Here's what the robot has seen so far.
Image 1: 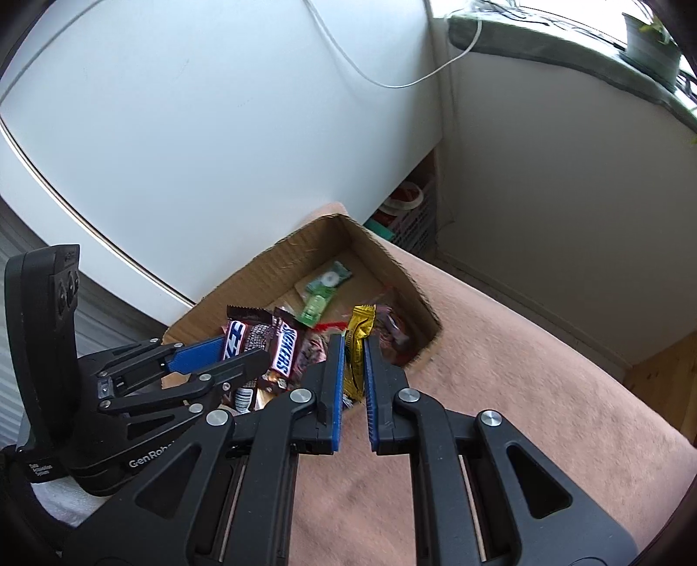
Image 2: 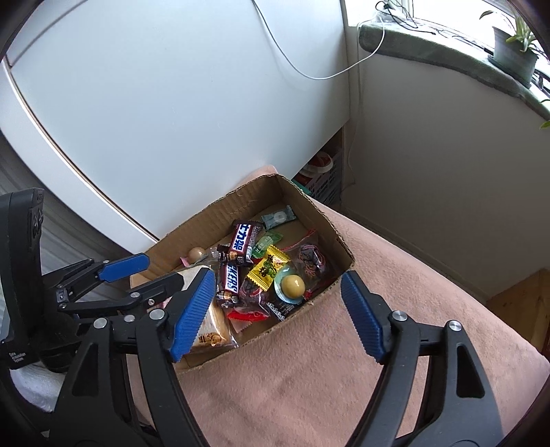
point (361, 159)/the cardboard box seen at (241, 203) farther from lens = point (361, 159)
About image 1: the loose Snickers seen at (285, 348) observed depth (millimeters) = 240
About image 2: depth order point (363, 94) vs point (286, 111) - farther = point (363, 94)
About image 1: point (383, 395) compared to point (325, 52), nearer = point (383, 395)
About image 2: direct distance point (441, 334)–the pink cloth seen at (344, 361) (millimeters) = 178
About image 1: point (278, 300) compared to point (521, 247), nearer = point (278, 300)
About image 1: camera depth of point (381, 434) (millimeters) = 67
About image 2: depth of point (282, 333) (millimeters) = 230
